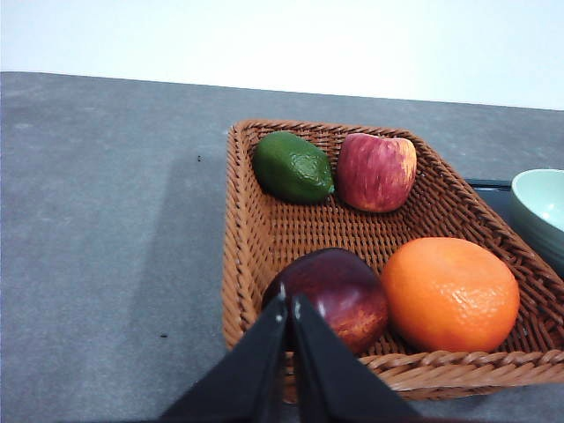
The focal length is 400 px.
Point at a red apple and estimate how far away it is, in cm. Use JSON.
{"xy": [376, 166], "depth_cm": 33.4}
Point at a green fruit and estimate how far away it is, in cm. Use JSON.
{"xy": [293, 169], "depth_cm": 34.6}
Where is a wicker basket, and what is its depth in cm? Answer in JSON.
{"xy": [478, 372], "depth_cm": 17.4}
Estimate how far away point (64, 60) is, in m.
0.63
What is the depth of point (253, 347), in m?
0.09
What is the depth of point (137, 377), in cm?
22.5
